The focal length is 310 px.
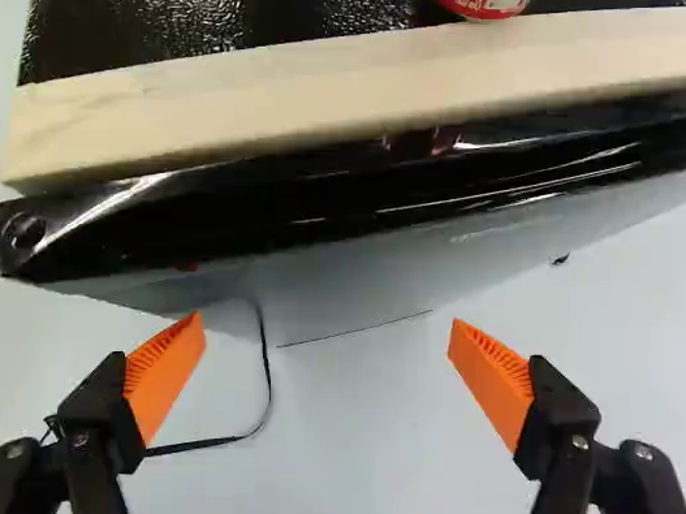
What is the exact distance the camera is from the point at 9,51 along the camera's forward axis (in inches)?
42.78

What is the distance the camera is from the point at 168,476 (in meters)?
0.72

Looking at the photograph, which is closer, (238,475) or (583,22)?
(583,22)

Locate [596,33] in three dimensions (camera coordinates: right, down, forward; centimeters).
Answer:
(13.4, -11.8, 16.6)

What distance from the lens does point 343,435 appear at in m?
0.81

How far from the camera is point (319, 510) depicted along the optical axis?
2.465 feet

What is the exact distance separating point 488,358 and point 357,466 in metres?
0.81

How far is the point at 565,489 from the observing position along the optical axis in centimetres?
9.1

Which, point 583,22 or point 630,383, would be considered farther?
point 630,383

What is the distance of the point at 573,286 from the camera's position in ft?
3.34

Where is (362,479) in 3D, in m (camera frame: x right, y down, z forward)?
(0.049, 0.563, 0.783)

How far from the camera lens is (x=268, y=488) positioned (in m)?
0.75

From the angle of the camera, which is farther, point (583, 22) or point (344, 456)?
point (344, 456)

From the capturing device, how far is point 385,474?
0.79m

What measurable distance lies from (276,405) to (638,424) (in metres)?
1.03

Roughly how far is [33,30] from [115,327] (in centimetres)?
85.8

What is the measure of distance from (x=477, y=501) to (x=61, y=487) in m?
0.99

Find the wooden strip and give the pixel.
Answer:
(293, 100)
